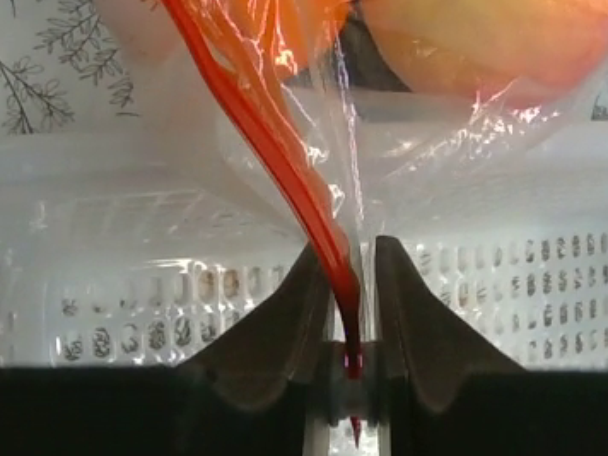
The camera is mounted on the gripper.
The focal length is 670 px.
Guess how far the surface at (x=192, y=415) is from the lens. Give it in cm. A rough figure will do. Digits only. -> 3
Estimate how far from the lens the surface at (x=438, y=5) is. Give it in cm. A rough figure will do. Digits only. -> 15
Is the surface at (x=40, y=82) further away from the camera than the surface at (x=120, y=134)? (yes/no) -> Yes.
What depth does the camera see the surface at (x=4, y=86) at in cm? A rough figure will do. Digits only. -> 24
